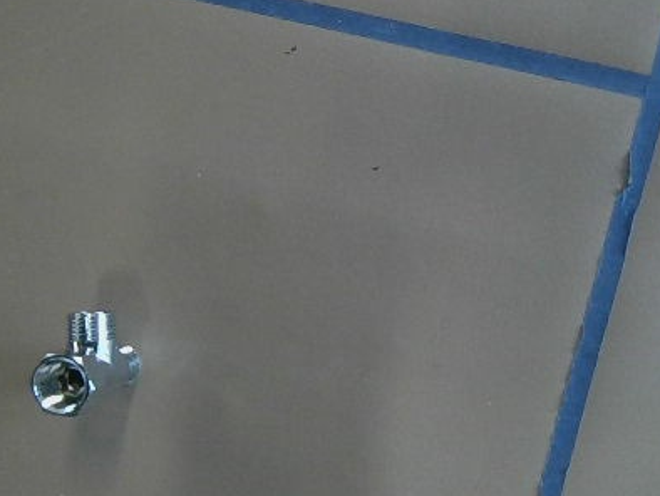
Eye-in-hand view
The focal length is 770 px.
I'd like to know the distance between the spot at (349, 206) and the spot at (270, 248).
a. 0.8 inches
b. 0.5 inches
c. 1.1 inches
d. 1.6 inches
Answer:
d
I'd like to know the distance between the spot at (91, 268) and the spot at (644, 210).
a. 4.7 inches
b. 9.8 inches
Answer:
b
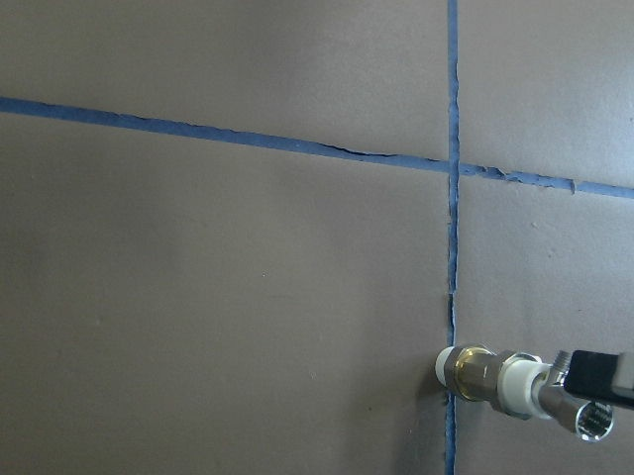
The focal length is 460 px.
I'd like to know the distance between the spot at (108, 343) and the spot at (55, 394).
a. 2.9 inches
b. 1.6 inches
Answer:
b
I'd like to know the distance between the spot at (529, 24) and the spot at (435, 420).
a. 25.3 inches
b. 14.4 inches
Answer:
b
